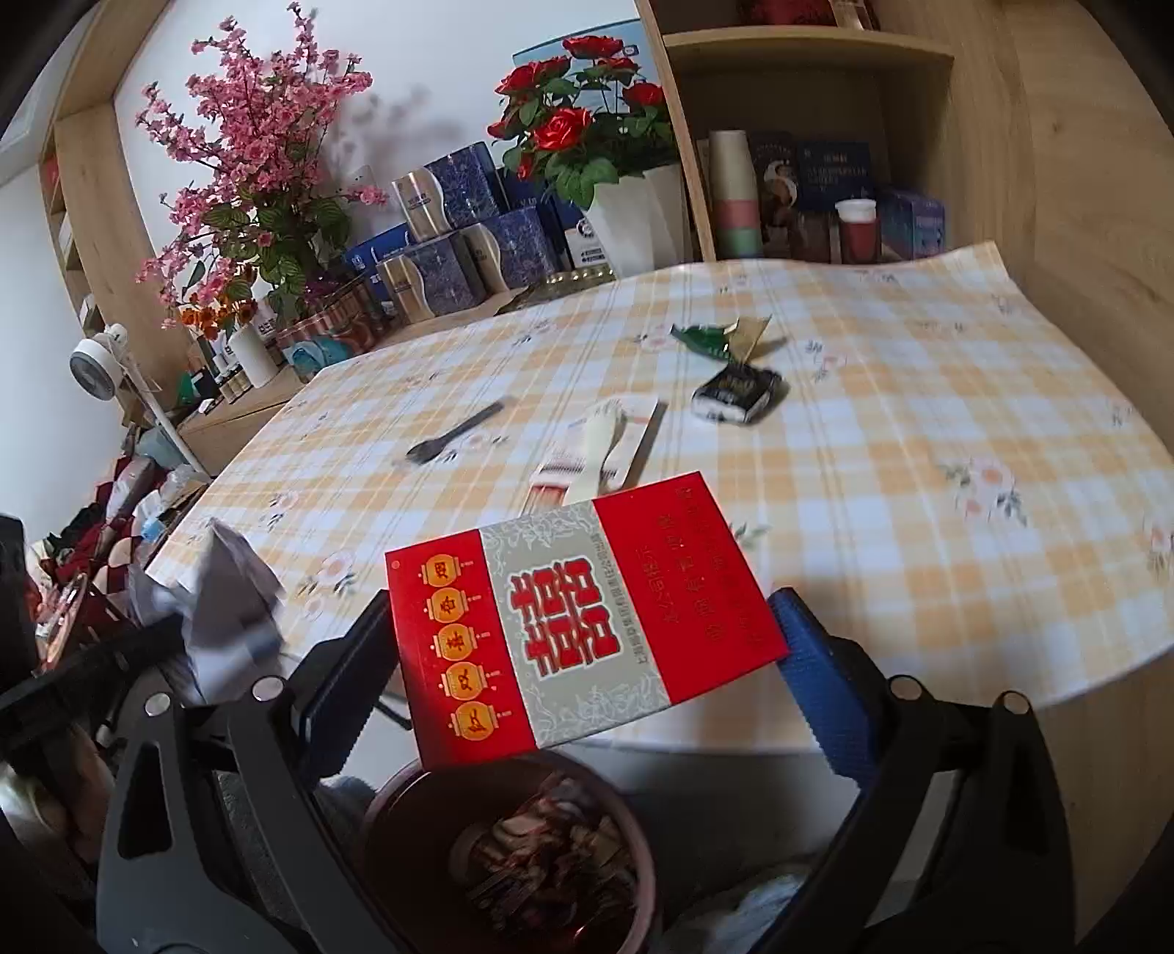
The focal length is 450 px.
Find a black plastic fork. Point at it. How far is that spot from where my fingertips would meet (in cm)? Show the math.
Where the fingertips would meet: at (591, 595), depth ≈ 12.9 cm
Black plastic fork: at (460, 432), depth ≈ 40.9 cm
Forward = object depth - fingertip depth = 40.9 - 12.9 = 28.0 cm
Right of the fingertips ≈ -12.0 cm
Down from the fingertips ≈ -7.2 cm
Straight-line distance = sqrt(forward^2 + right^2 + down^2) = sqrt(28.0^2 + (-12.0)^2 + (-7.2)^2) = 31.3 cm
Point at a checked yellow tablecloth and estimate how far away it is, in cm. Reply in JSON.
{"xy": [919, 442], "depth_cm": 24.7}
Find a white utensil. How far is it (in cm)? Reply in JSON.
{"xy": [603, 448], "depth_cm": 30.8}
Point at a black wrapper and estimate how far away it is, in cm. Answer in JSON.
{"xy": [736, 390], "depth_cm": 31.7}
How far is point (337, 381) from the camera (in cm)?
68.5
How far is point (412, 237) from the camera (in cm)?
88.8
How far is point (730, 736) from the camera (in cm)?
16.0
